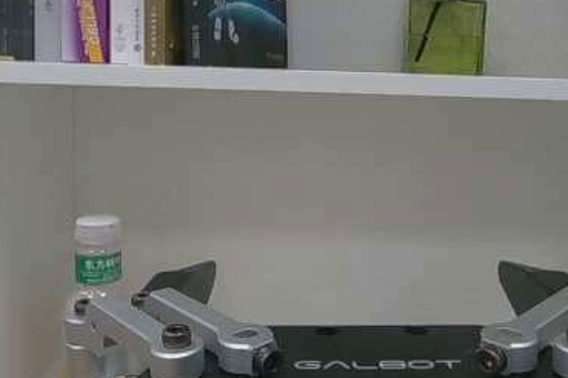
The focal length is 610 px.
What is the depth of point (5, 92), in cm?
55.3
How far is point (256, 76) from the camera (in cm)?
49.5
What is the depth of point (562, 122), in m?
0.760
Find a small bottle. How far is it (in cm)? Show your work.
Pixel: (445, 25)
Edge pixels: (408, 22), (485, 26)
Size in the image = √((485 - 408)² + (26 - 22)²) = 77 px
Actual size ≈ 9.0 cm
Distance = focal length · actual size / size in the image = 610 · 9.0 / 77 = 71.3 cm
